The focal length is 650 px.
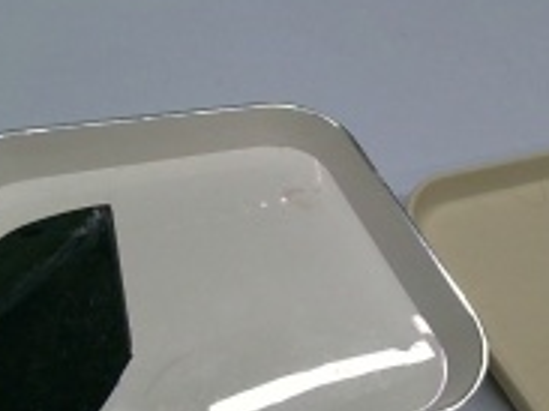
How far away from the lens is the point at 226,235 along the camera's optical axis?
9.76 inches

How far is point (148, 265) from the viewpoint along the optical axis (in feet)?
0.77

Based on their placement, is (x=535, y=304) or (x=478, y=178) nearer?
(x=535, y=304)

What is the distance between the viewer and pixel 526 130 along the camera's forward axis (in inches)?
12.76

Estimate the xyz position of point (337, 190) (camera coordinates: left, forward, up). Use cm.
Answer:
(-2.7, 27.2, 0.6)

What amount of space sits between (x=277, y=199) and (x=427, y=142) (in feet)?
0.28

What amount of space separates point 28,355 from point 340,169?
0.21 m

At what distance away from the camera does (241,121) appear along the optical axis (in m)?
0.28

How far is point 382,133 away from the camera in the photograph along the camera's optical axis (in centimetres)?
30.5

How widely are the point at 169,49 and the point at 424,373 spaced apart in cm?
19.9

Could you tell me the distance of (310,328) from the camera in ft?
0.73

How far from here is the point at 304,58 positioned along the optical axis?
0.34 m

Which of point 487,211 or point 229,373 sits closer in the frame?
point 229,373

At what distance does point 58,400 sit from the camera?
7.9 cm

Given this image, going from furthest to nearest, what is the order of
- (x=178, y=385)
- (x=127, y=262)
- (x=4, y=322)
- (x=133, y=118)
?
(x=133, y=118), (x=127, y=262), (x=178, y=385), (x=4, y=322)

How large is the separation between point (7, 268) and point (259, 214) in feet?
0.59

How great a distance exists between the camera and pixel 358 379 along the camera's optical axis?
0.21 meters

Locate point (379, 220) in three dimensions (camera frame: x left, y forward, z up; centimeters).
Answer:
(-4.1, 25.2, -0.6)

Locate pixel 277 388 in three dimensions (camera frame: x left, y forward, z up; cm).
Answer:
(-0.1, 20.5, -5.7)

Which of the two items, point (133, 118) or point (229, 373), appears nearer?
point (229, 373)

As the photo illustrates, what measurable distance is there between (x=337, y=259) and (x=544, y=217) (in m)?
0.10

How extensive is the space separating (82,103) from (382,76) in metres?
0.14

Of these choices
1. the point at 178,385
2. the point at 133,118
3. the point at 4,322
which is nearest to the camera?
the point at 4,322
